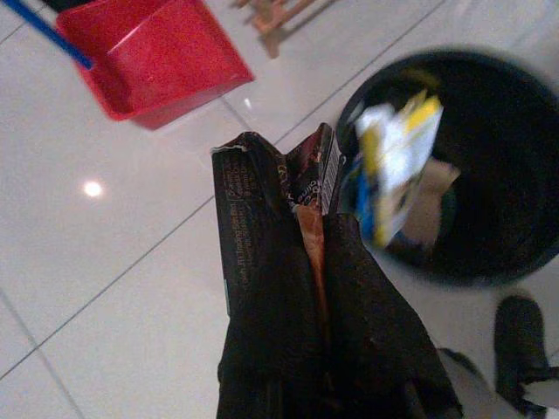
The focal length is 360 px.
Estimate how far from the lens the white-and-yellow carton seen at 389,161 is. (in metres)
0.452 metres.
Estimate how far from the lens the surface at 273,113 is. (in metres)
0.666 metres.
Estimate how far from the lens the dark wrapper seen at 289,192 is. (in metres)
0.113 metres.
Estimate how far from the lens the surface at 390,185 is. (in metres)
0.466 metres.
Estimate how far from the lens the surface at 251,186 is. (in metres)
0.124 metres.
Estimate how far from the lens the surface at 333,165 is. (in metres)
0.125 metres.
